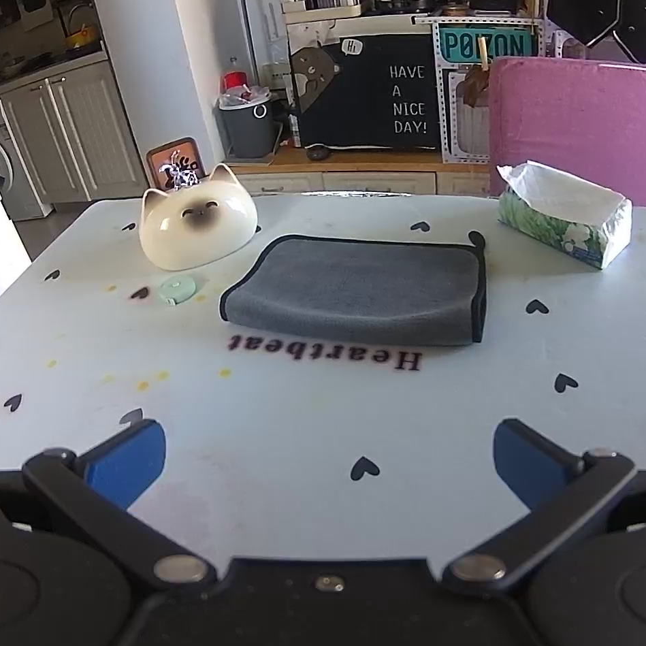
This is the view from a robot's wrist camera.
### Find which of the white cat-shaped ceramic bowl and the tissue box lies farther from the camera.
The white cat-shaped ceramic bowl.

### I'm curious how wide the white cat-shaped ceramic bowl is.
0.112m.

### Quick check: how far is the tissue box at (585, 220) from the white cat-shaped ceramic bowl at (192, 227)?
0.515m.

### Determine the length of the white cat-shaped ceramic bowl.
0.174m.

